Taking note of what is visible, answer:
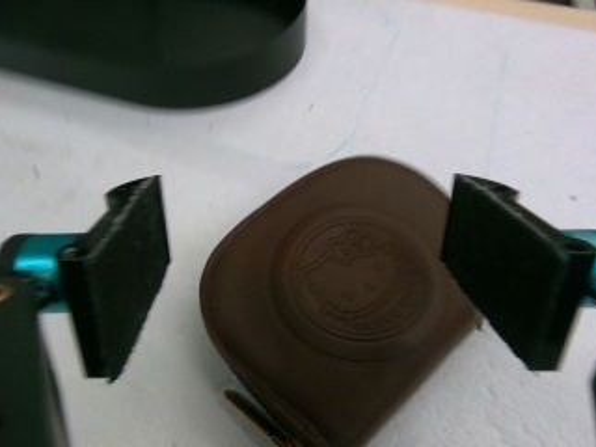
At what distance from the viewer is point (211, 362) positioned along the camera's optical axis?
0.487ft

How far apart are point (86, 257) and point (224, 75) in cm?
17.3

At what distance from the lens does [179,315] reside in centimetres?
15.9

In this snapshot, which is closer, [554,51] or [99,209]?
[99,209]

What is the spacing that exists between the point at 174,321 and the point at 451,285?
10.4cm

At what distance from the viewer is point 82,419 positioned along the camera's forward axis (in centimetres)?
13.5

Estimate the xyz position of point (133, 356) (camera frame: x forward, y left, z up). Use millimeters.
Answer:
(149, 62, -50)

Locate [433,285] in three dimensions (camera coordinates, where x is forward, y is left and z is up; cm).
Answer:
(13.8, -4.5, -2.1)

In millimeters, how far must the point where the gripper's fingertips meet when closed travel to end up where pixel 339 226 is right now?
41

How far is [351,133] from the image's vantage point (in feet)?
0.735

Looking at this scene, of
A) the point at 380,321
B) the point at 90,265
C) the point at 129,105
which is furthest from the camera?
the point at 129,105

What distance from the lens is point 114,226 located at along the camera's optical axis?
0.265ft

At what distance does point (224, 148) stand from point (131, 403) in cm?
13.1

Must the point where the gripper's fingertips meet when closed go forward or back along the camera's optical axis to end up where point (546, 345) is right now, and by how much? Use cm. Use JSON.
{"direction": "back", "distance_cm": 3.1}

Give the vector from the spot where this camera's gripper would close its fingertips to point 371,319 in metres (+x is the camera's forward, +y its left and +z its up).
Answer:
(0.018, -0.021, -0.024)

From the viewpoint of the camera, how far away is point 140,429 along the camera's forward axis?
134mm

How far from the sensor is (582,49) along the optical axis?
275 mm

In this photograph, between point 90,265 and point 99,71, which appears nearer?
point 90,265

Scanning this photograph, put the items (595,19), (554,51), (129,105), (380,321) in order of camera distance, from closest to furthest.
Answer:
(380,321), (129,105), (554,51), (595,19)

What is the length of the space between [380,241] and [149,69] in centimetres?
15.6

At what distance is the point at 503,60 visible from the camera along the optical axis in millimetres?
267

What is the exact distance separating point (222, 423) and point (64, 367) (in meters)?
0.064

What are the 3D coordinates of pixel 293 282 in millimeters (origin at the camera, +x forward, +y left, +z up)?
(138, 2, -20)

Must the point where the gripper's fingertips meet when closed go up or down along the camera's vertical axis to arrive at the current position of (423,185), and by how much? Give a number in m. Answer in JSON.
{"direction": "up", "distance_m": 0.022}

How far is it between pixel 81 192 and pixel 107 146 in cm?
3.4

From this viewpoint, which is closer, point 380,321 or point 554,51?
point 380,321

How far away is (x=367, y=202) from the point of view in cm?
15.8
